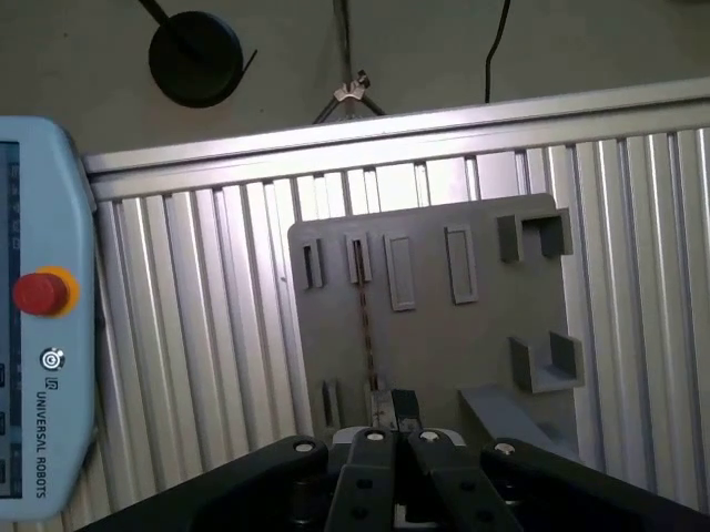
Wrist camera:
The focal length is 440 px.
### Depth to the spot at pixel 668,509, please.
~0.085m

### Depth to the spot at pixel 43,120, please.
~0.304m

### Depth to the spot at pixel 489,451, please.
~0.110m

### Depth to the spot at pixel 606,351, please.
~0.347m

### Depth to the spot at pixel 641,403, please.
~0.349m

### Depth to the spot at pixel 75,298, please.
~0.311m

